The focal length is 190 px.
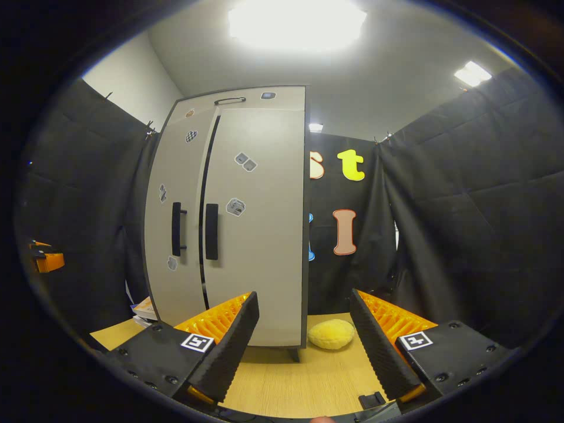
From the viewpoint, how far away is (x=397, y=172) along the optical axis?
1049mm

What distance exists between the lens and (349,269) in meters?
1.112

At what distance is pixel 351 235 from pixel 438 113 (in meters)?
1.056

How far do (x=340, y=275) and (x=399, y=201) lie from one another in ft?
2.155

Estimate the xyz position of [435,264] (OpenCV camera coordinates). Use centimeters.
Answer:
(73.2, 29.3, 64.9)

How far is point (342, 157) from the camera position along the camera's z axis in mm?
1303

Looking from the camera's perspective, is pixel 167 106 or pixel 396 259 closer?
pixel 396 259

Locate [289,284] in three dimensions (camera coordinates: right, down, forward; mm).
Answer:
(14, 198, 422)

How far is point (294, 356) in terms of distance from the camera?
17.95 inches

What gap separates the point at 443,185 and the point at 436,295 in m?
0.613

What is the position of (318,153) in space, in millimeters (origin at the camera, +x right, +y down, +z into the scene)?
(258, -487, 1310)

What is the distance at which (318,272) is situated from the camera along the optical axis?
108.0cm

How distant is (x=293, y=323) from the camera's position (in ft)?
1.340

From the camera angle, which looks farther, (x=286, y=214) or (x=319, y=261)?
(x=319, y=261)

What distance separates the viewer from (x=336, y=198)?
1206 millimetres

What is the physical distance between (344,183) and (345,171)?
11.6 cm

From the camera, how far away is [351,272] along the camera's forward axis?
1105 mm

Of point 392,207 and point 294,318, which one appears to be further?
point 392,207

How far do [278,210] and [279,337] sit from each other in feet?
1.287

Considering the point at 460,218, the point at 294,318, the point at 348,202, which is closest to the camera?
the point at 294,318

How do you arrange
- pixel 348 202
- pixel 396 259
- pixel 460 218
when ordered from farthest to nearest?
pixel 348 202
pixel 396 259
pixel 460 218

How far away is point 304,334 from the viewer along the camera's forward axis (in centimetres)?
40.8

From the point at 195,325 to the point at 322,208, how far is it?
3.746ft
